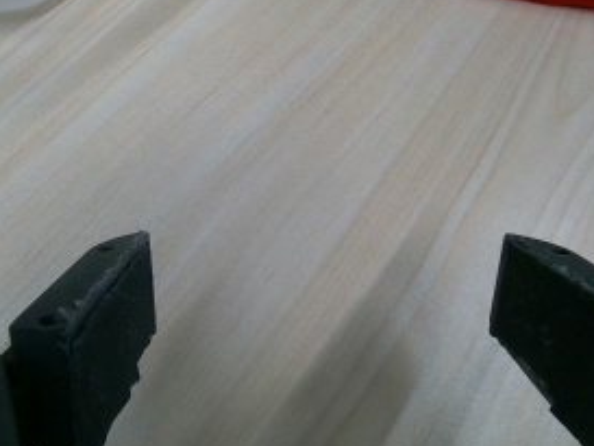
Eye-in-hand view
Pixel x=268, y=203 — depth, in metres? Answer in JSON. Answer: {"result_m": 0.136}
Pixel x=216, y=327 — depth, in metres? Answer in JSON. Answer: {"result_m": 0.121}
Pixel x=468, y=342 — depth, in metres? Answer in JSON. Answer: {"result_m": 0.129}
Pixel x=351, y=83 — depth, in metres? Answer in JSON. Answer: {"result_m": 0.156}
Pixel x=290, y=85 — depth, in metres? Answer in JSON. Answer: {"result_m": 0.153}
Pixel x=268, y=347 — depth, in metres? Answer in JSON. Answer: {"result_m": 0.121}
